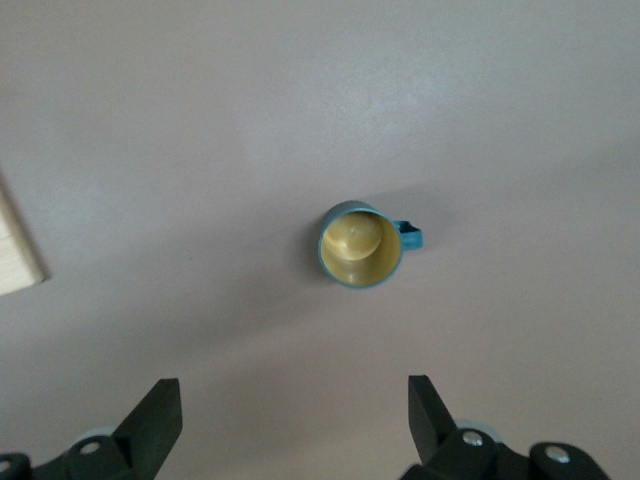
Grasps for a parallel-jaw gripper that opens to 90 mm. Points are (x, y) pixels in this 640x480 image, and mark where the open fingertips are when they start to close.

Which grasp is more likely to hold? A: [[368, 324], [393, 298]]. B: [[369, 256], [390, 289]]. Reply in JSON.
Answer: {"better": "B", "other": "misses"}

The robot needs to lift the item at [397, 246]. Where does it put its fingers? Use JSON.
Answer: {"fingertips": [[324, 284], [346, 257]]}

